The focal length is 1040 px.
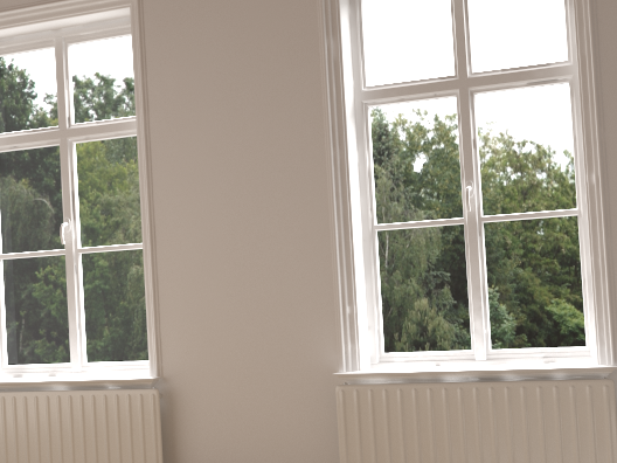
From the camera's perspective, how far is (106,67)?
5.49 metres

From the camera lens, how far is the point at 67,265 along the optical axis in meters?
5.51

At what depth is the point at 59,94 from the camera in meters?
5.56

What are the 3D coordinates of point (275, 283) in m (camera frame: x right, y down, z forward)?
(-0.16, 0.24, 4.87)

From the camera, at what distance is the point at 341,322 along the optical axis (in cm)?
473

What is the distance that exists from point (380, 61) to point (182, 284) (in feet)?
4.70

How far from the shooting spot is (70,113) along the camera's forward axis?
555 cm

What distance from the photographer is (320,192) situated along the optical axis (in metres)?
4.79

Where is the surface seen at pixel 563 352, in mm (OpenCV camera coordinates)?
(1127, 534, 4543)

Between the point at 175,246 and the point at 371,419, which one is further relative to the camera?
the point at 175,246

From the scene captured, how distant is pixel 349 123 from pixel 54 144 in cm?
172

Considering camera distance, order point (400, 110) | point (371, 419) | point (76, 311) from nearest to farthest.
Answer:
point (371, 419) < point (400, 110) < point (76, 311)

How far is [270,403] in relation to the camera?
4.86m

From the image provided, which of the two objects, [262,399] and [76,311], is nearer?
[262,399]

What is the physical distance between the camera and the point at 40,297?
5611 mm

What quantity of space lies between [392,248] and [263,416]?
998mm

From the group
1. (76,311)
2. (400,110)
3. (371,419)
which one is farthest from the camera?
(76,311)

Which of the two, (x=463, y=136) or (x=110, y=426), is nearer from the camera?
(x=463, y=136)

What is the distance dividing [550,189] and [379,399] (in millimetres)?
1204

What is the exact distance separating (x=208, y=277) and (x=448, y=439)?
1390 millimetres

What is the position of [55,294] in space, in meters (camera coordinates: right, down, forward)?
(-1.36, 0.34, 5.57)

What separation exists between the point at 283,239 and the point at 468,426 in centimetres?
121

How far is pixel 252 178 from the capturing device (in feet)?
16.2
